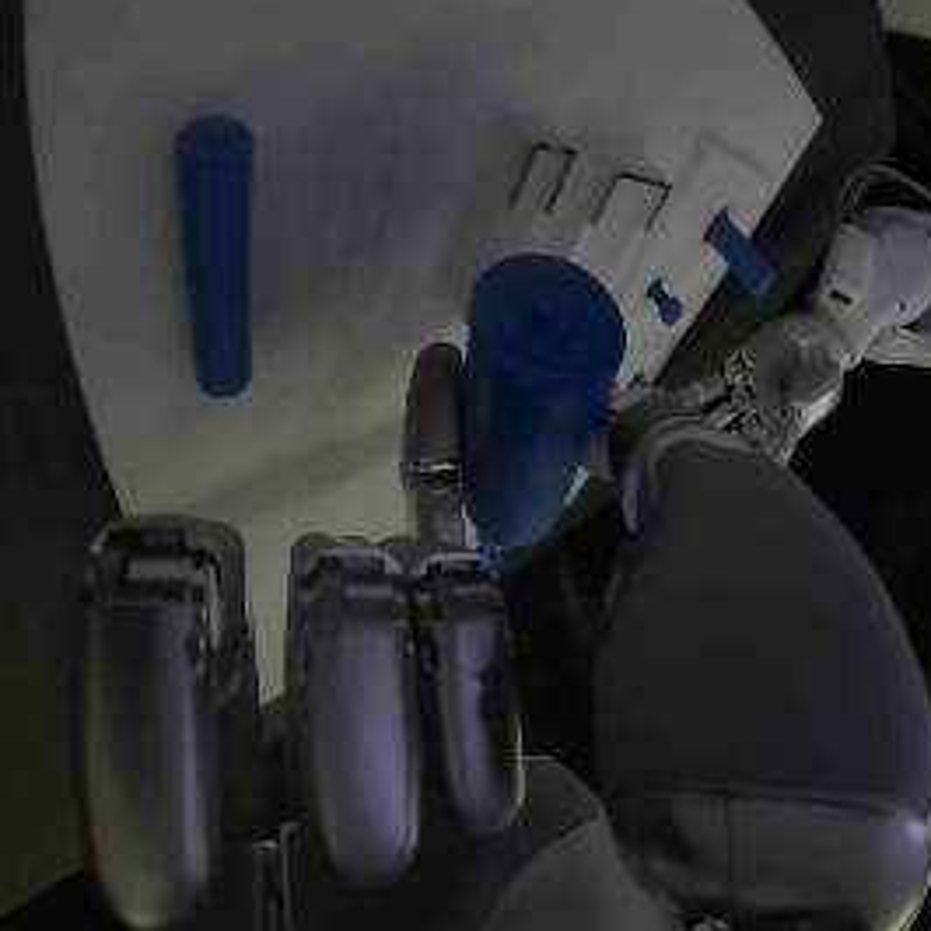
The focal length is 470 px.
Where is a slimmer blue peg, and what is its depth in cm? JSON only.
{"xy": [215, 257], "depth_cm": 7.9}
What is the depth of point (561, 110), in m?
0.129
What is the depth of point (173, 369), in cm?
9.9
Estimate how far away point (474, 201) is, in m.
0.134
